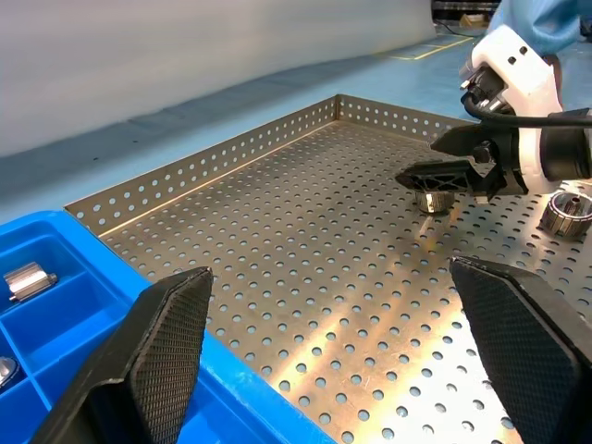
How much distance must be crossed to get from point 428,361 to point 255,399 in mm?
138

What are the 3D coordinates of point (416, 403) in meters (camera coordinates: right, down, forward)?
(0.073, 0.106, 0.216)

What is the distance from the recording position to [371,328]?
263mm

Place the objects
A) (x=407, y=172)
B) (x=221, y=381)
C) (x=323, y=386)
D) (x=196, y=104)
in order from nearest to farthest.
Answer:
(x=221, y=381), (x=323, y=386), (x=407, y=172), (x=196, y=104)

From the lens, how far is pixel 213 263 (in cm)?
32.3

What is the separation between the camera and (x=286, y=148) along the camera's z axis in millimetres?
515

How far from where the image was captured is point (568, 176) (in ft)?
0.83

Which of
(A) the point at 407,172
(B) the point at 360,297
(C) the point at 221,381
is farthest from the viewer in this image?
(A) the point at 407,172

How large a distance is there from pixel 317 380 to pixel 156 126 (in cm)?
52.0

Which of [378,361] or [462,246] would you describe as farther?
[462,246]

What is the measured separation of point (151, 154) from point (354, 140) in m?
0.29

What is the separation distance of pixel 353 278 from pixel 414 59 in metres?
0.86

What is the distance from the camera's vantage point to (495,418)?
20.6 centimetres

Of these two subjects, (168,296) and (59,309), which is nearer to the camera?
(168,296)

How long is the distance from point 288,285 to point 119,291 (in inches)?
5.28

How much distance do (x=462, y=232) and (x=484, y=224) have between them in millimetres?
29

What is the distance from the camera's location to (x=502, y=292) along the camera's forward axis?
79 mm

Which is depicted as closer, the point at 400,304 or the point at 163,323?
the point at 163,323

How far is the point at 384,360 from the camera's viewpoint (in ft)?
0.79

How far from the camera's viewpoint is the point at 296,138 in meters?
0.54

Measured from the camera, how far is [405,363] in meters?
0.24

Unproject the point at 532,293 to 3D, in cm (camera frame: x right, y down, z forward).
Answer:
(4.8, 1.4, 7.3)

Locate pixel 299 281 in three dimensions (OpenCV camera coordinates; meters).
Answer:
(0.003, 0.046, 0.303)
